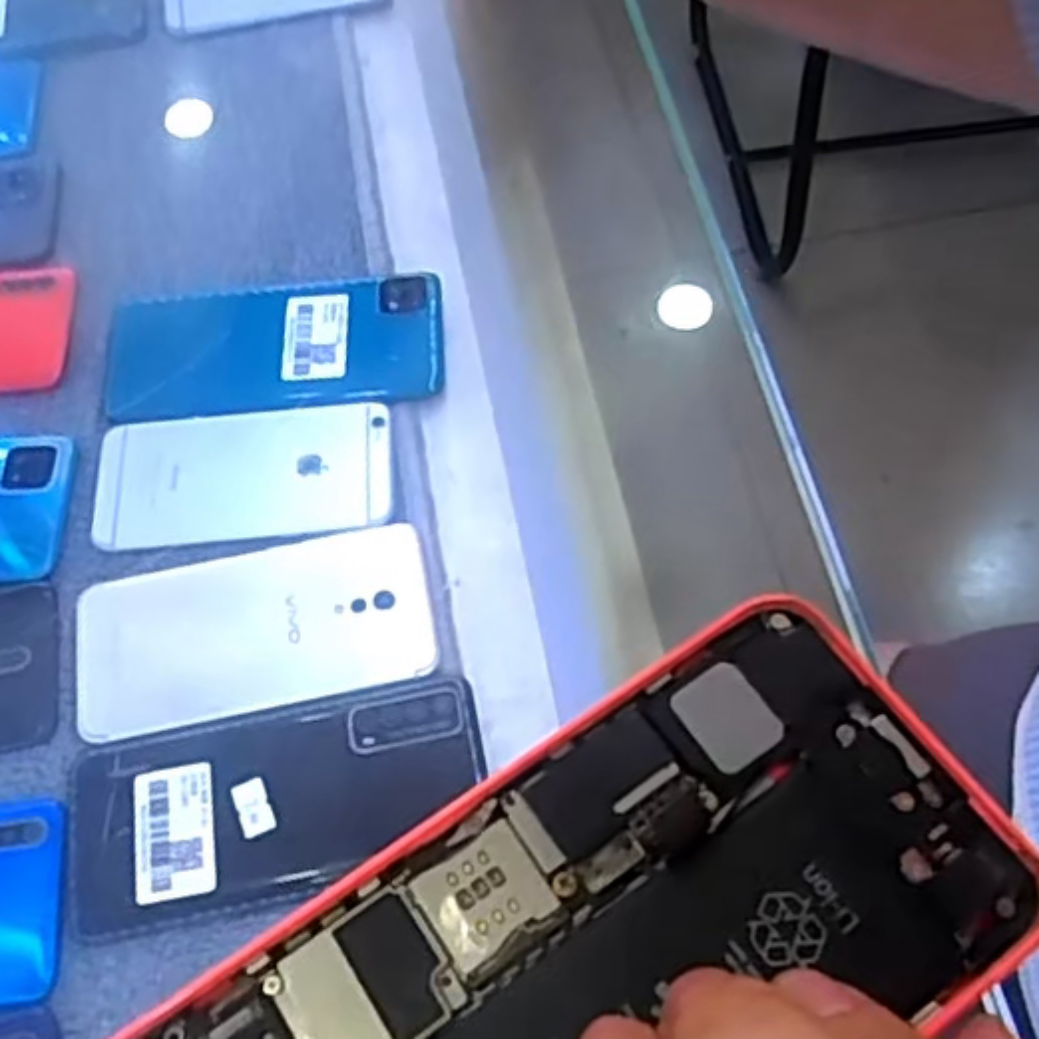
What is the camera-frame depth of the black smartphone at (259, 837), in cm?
43.4
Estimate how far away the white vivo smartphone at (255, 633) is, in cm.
47.0
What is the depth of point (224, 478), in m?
0.50
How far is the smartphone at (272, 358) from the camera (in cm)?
53.9
